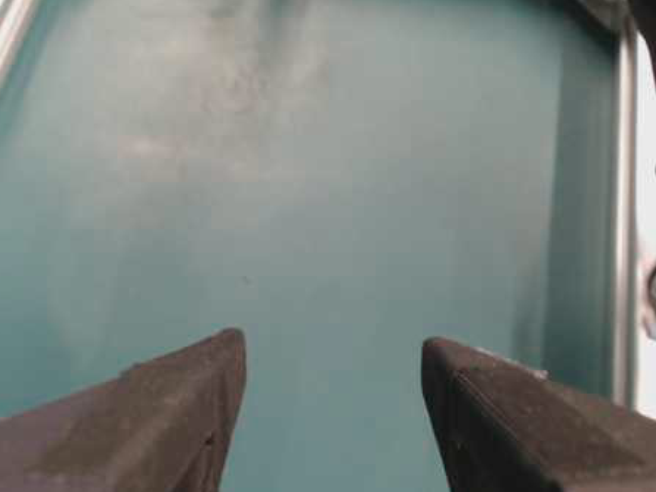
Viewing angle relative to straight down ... 33 degrees
